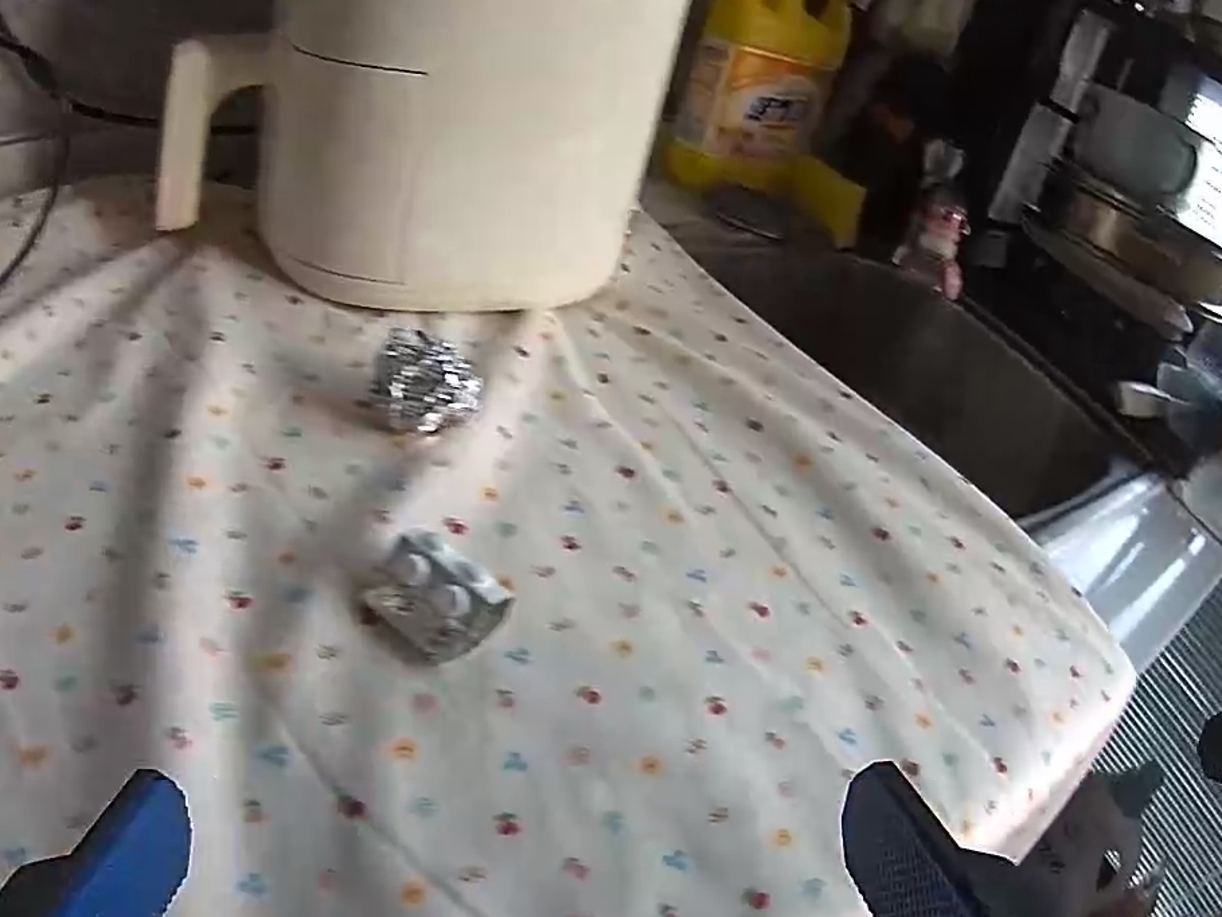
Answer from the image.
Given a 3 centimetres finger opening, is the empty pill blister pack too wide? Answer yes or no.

Yes.

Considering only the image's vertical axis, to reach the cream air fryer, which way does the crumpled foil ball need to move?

Up.

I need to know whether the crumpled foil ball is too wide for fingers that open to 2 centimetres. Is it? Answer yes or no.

Yes.

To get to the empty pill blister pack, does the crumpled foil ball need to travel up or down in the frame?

Down.

